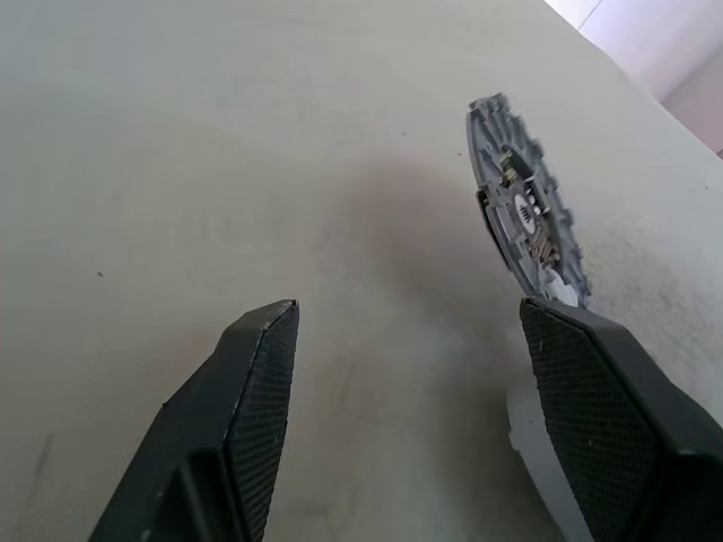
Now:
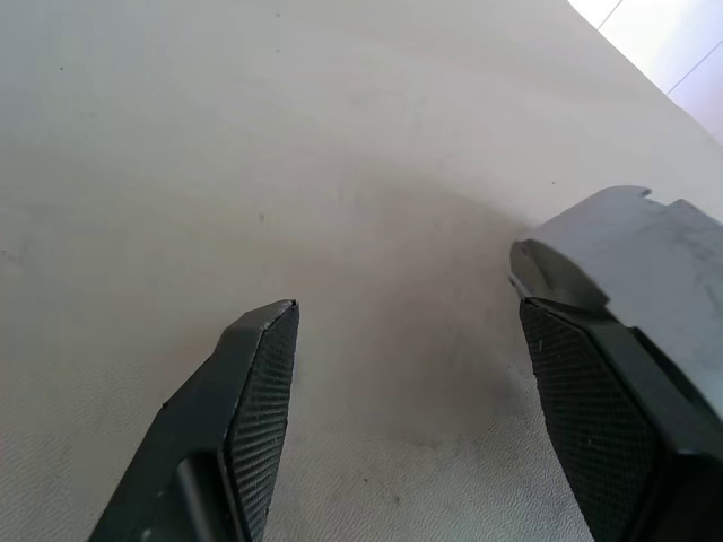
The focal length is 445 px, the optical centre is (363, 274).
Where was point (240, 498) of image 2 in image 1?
on the gripper
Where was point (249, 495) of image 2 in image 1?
on the gripper
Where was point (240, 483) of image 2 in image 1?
on the gripper
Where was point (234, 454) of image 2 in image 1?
on the gripper
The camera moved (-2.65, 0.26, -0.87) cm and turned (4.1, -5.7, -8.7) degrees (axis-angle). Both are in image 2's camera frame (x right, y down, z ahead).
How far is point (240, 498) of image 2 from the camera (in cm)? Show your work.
Match in image 1: it moves with the camera, so can't triangulate
Estimated depth ≈ 6.2 cm
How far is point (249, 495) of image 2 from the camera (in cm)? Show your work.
Match in image 1: it moves with the camera, so can't triangulate
Estimated depth ≈ 6.5 cm
